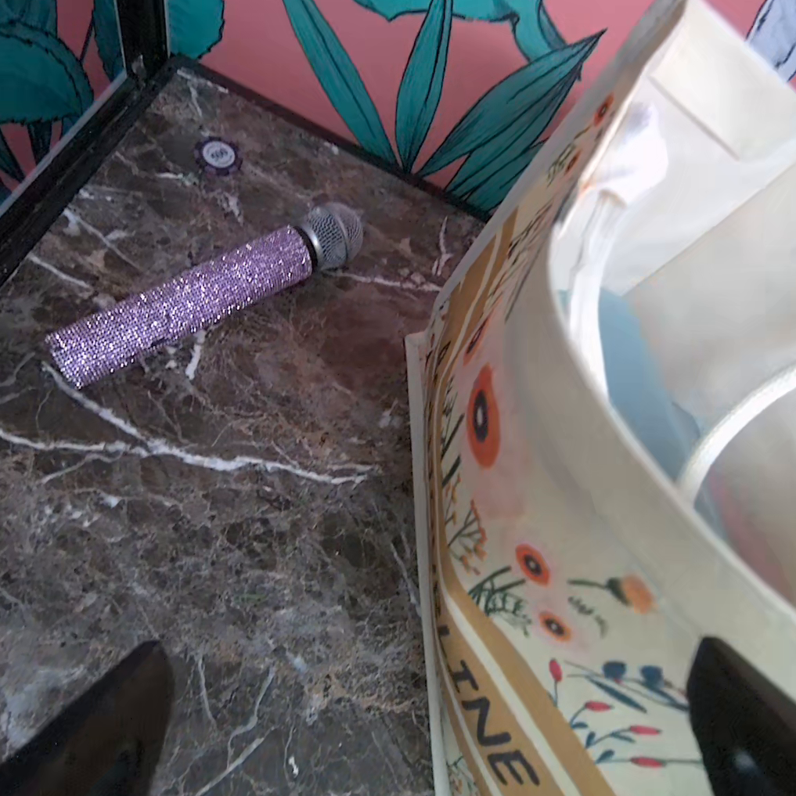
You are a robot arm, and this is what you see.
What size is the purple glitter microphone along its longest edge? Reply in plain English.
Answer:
It comes to about 235 mm.
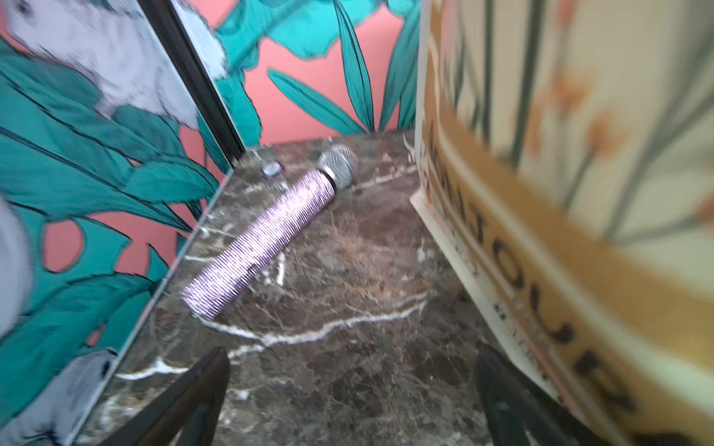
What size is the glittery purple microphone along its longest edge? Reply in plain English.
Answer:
It comes to about 232 mm.
